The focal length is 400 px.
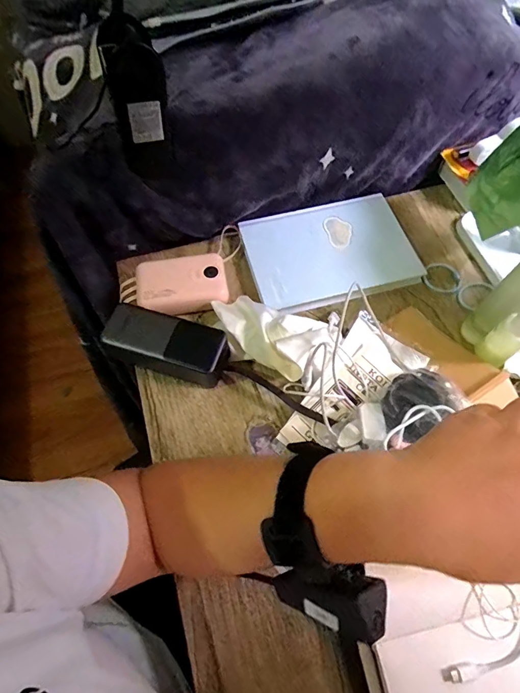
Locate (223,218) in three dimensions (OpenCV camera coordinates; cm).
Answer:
(-4.9, -17.0, 52.8)

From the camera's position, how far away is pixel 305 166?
1.619ft

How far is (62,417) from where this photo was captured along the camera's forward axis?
4.152ft

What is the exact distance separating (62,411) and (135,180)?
1.017 metres

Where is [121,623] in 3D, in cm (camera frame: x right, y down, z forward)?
(-13.7, 27.5, 39.4)

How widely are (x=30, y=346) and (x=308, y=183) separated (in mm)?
1093

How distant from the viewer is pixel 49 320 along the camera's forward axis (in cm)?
127.7

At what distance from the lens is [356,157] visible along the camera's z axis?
1.646 ft

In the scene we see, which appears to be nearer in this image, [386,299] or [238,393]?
[238,393]

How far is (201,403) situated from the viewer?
0.447m

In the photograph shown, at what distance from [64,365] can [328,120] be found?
115.7 centimetres

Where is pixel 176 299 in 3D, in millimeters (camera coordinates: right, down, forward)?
(-98, -55, 467)

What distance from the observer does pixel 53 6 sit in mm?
682

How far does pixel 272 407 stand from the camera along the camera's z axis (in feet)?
1.457

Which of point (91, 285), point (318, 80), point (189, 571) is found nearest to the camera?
point (189, 571)

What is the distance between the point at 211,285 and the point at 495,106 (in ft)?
1.462

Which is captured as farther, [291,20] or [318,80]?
[291,20]

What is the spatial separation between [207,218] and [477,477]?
437 mm

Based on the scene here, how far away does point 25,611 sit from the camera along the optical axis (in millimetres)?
215

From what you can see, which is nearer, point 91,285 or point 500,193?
point 500,193

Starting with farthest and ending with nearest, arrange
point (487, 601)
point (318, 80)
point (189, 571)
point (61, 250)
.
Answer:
point (61, 250), point (318, 80), point (487, 601), point (189, 571)

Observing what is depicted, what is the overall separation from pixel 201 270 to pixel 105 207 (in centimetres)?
13.9

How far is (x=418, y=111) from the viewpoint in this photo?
1.567 feet
